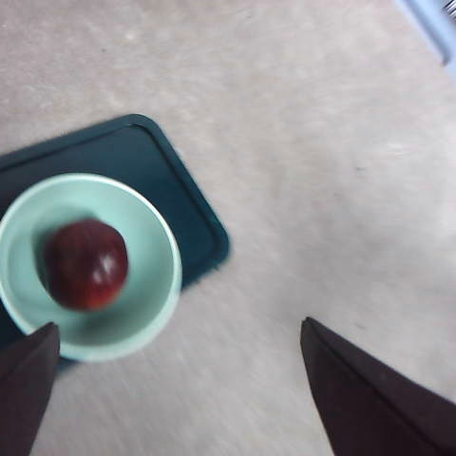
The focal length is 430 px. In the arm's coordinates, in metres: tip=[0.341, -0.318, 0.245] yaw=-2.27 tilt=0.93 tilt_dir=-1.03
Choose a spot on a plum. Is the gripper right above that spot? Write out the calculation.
Plum: at (86, 264)
Where the gripper would land: (59, 411)
Offset right in the image ~ -0.003 m
Offset up in the image ~ 0.083 m
Image right, in the arm's axes = (cos(yaw), sin(yaw)) = (cos(-2.27), sin(-2.27)) = (-0.644, -0.765)
Image up, in the arm's axes = (-sin(yaw), cos(yaw)) = (0.765, -0.644)
Move = offset right * image right + offset up * image up = -0.003 * (-0.644, -0.765) + 0.083 * (0.765, -0.644) = (0.065, -0.051) m
New position = tip + move = (0.341, -0.318) + (0.065, -0.051) = (0.406, -0.369) m
Distance to move = sqrt(0.065**2 + (-0.051)**2) = 0.083 m
Lined up (within 0.02 m)? 0.083 >= 0.02, so no
